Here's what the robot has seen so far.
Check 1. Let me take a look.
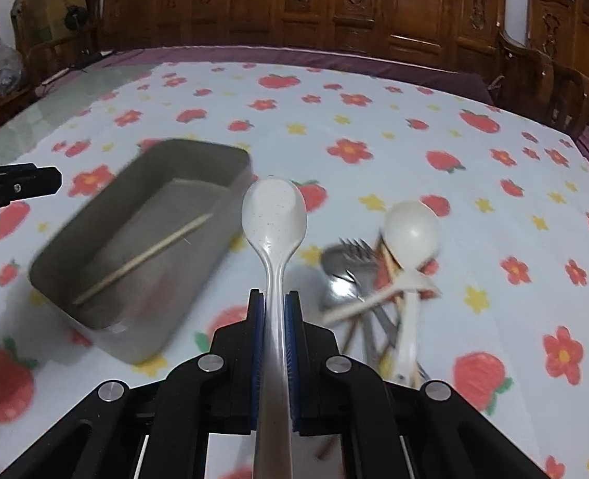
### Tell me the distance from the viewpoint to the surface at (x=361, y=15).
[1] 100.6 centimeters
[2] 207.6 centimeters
[1] 100.6 centimeters

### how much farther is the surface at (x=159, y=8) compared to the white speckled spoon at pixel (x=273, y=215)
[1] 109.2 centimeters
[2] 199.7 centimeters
[1] 109.2 centimeters

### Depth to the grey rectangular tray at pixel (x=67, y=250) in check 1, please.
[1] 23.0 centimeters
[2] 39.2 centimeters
[1] 23.0 centimeters

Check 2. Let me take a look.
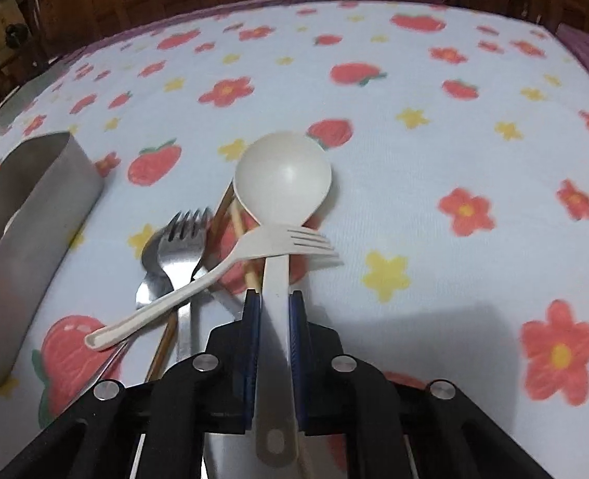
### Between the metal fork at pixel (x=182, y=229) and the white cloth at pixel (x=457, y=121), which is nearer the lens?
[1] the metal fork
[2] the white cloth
[1] the metal fork

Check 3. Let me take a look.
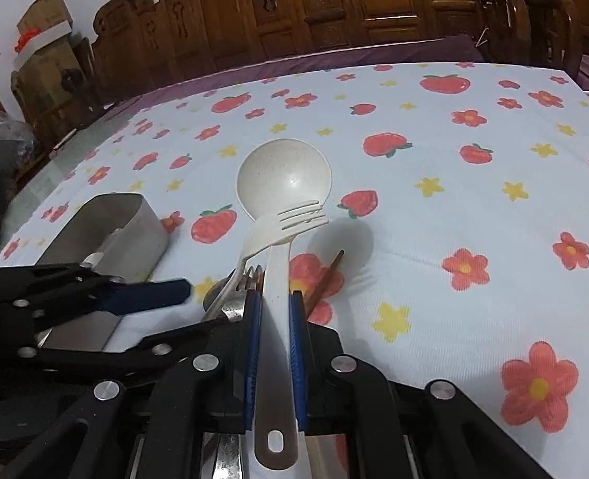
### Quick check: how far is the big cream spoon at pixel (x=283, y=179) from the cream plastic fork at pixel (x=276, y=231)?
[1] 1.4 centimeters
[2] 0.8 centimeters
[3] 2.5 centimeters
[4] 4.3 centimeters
[4] 4.3 centimeters

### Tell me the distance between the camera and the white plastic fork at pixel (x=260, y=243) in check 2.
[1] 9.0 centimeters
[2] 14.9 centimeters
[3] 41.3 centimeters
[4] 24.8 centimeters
[2] 14.9 centimeters

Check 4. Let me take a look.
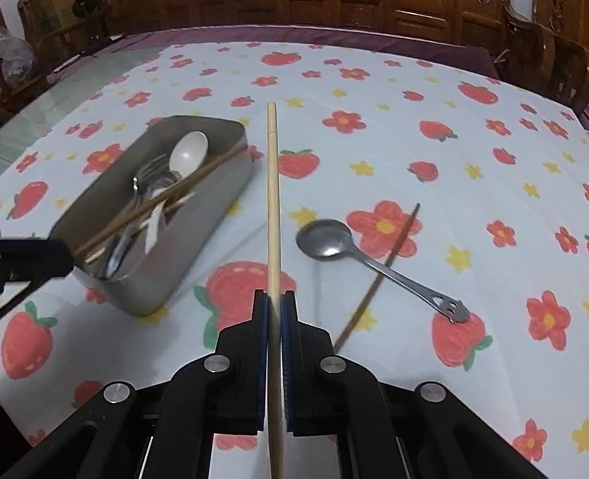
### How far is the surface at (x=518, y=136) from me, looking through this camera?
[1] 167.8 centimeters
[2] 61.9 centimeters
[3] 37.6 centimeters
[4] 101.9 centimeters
[3] 37.6 centimeters

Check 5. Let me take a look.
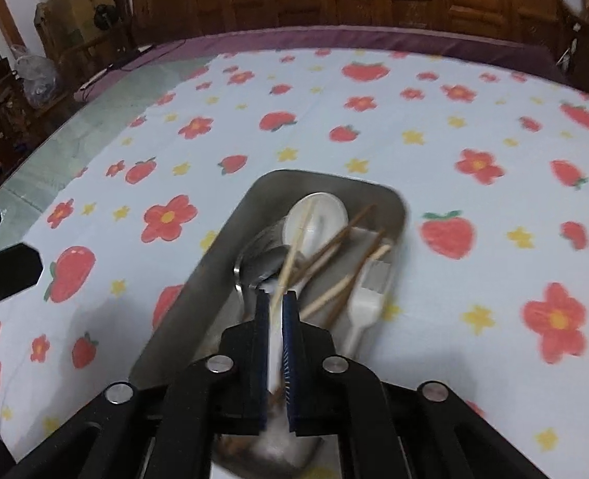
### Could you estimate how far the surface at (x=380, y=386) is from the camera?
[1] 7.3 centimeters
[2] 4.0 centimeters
[1] 7.3 centimeters

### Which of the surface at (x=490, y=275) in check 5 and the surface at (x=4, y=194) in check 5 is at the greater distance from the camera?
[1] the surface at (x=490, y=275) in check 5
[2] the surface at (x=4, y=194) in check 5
[2] the surface at (x=4, y=194) in check 5

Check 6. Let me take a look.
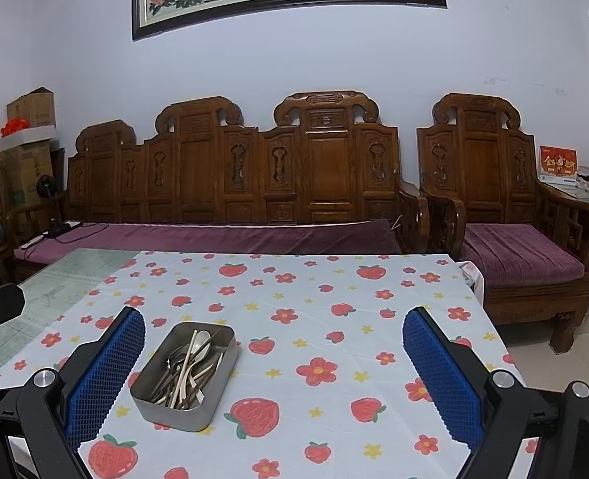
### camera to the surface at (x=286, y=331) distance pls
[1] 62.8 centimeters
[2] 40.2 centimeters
[1] 62.8 centimeters

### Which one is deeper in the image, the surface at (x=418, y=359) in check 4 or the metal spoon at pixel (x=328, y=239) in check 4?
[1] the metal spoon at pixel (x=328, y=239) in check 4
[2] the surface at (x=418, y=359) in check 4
[1] the metal spoon at pixel (x=328, y=239) in check 4

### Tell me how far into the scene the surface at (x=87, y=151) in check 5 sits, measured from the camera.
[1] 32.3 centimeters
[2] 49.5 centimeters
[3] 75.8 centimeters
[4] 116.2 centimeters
[2] 49.5 centimeters

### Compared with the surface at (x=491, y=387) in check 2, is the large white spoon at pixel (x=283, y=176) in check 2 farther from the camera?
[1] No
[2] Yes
[2] Yes

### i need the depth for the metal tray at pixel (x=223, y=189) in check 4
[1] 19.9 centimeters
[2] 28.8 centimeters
[2] 28.8 centimeters

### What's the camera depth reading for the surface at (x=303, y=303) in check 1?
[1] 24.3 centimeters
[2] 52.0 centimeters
[1] 24.3 centimeters

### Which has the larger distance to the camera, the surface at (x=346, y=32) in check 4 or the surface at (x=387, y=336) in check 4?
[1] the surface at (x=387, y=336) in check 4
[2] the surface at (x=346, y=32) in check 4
[2] the surface at (x=346, y=32) in check 4

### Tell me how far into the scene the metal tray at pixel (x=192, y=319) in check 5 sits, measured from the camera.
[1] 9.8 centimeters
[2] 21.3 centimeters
[2] 21.3 centimeters

